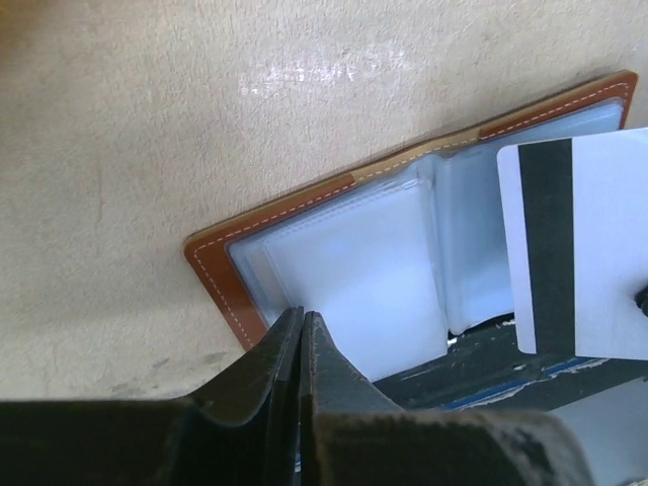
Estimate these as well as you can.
Prompt: Okay, pixel (280, 95) versus pixel (436, 251): which one's closer to the camera?
Response: pixel (280, 95)

Prompt: Estimate the distance between the camera and pixel (118, 332). Use m.
Response: about 0.148 m

Prompt: whats closer to the camera pixel (200, 72) or pixel (586, 112)
Response: pixel (200, 72)

Prompt: What's the camera's distance to pixel (476, 171) (m)?
Response: about 0.143 m

Prompt: What is the true 3D distance from pixel (118, 332) to pixel (200, 72) (m)?
Response: about 0.092 m

Prompt: How far does pixel (230, 242) lie from the point of view of this shot (m)?
Response: about 0.135 m

Prompt: How distant is pixel (476, 171) from pixel (280, 95) (m)?
Response: about 0.069 m

